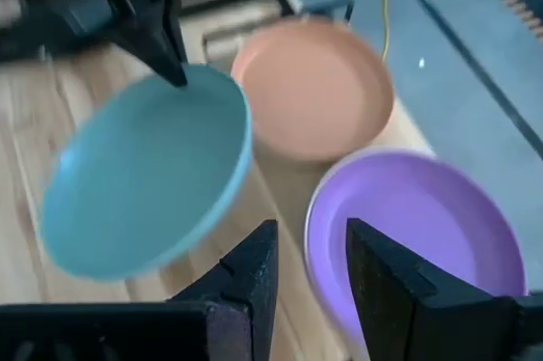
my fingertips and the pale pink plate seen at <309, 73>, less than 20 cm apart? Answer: No
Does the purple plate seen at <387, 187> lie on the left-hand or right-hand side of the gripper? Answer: Right
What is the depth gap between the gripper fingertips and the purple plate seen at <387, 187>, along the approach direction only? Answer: Around 22.0 cm
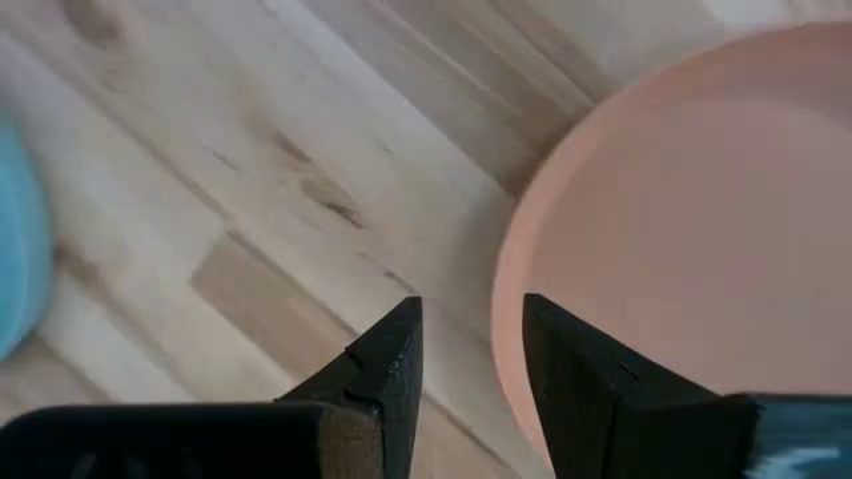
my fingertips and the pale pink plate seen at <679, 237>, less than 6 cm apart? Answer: No
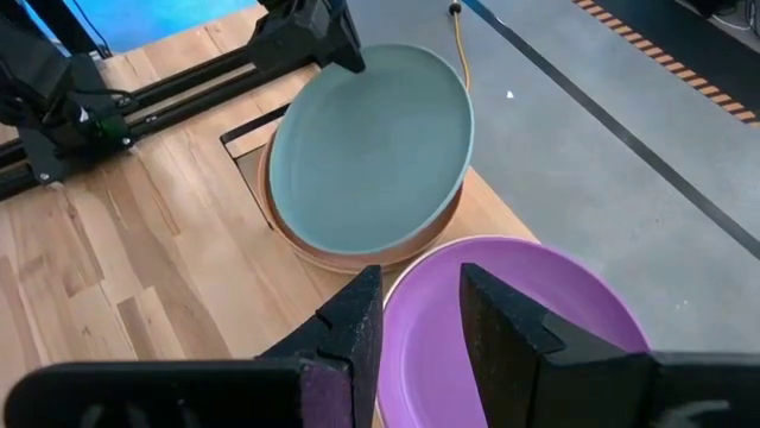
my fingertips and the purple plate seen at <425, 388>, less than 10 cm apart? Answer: No
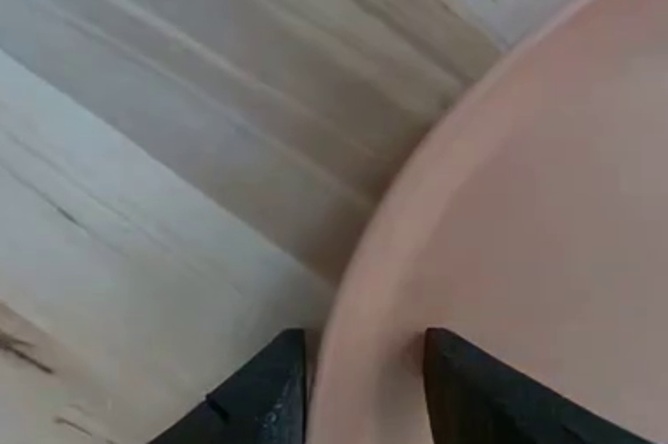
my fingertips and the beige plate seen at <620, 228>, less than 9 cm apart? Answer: Yes
